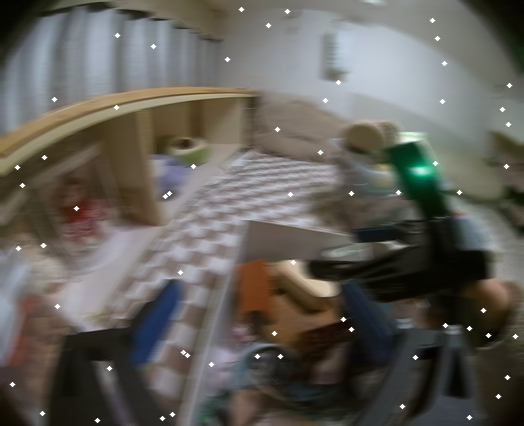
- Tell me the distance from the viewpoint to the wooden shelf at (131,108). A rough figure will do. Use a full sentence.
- The distance from the camera to the wooden shelf at (131,108) comes out to 23 cm.
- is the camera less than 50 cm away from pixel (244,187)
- No.
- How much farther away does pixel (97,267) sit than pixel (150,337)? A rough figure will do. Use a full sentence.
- Subtracting the depth of pixel (150,337) from that of pixel (97,267) gives 22 cm.
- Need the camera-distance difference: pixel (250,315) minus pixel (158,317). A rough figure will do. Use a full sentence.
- Seen from the camera, pixel (250,315) lies further off than pixel (158,317) by about 15 cm.
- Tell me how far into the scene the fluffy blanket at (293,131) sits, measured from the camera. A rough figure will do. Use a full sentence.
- The camera is separated from the fluffy blanket at (293,131) by 88 cm.
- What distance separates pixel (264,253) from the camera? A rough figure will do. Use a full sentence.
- The photo places pixel (264,253) at a depth of 33 cm.
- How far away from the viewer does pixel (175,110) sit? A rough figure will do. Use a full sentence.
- The distance from the camera to pixel (175,110) is 70 cm.
